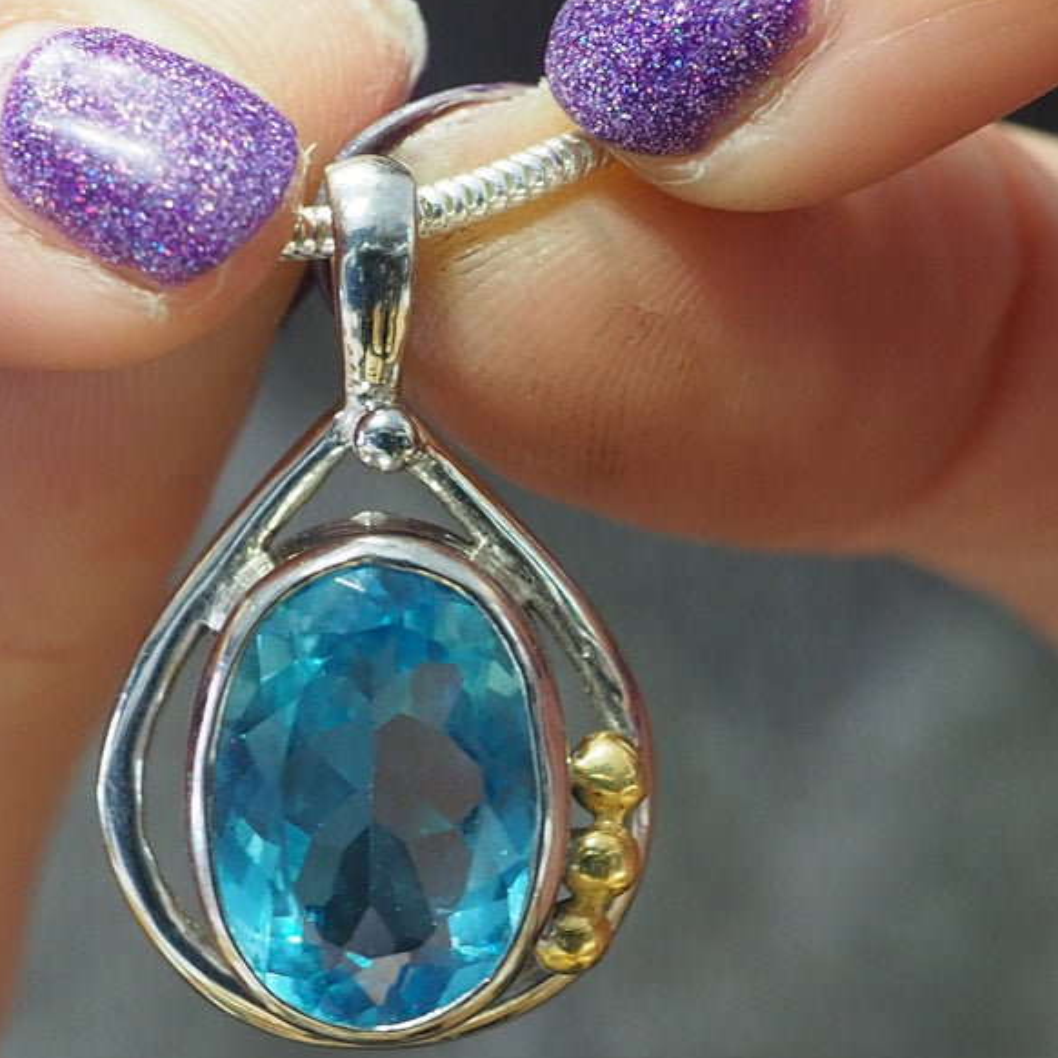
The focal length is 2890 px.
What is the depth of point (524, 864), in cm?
11.2
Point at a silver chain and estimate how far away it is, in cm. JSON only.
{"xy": [469, 191], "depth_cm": 11.1}
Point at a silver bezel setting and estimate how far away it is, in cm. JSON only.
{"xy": [309, 549], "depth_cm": 11.2}
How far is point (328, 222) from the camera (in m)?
0.11
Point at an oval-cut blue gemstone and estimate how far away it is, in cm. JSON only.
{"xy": [373, 795], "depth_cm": 11.1}
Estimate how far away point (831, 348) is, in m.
0.12
